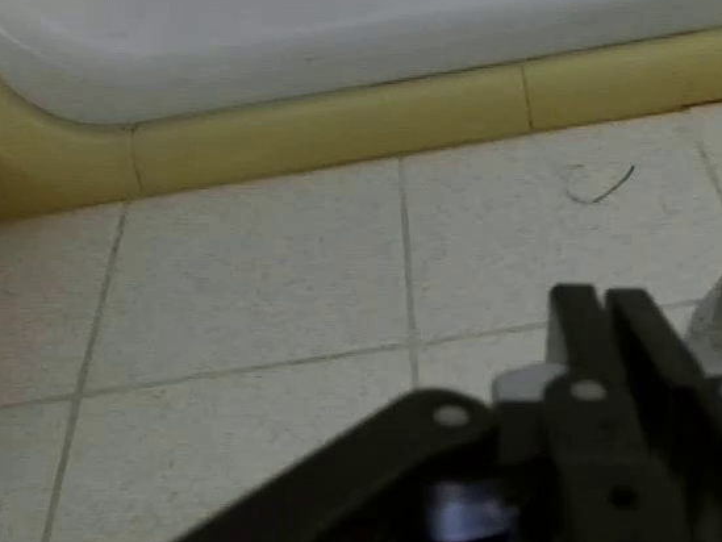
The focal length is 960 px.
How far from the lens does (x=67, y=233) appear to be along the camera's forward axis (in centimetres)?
37.6

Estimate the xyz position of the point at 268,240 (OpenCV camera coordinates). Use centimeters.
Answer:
(-3.3, -1.1, 35.1)

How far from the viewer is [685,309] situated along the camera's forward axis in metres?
0.291

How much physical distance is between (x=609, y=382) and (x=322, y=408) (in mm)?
173

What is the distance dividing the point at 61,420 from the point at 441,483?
0.227 m

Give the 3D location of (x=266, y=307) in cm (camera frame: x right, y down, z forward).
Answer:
(-3.1, 1.2, 32.8)

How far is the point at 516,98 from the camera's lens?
0.361m

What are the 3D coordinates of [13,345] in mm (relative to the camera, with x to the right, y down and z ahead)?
(-118, 25, 340)

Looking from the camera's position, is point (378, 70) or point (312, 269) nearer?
point (312, 269)

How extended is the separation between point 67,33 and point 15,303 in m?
0.101

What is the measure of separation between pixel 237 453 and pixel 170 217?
115mm

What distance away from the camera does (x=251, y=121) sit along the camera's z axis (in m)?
0.374

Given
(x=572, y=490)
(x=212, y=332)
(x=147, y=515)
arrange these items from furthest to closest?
(x=212, y=332), (x=147, y=515), (x=572, y=490)

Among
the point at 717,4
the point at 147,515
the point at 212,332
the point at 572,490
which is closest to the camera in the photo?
the point at 572,490

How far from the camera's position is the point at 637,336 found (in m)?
0.152

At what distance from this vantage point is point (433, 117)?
1.199ft

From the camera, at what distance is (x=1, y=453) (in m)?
0.309

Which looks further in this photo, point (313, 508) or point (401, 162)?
point (401, 162)

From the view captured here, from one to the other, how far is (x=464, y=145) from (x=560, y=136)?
0.120 feet

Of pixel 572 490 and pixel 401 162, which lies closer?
pixel 572 490

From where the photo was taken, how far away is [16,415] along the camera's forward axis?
318mm

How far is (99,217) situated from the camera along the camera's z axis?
0.379 meters

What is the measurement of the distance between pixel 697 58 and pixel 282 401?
19.9 centimetres
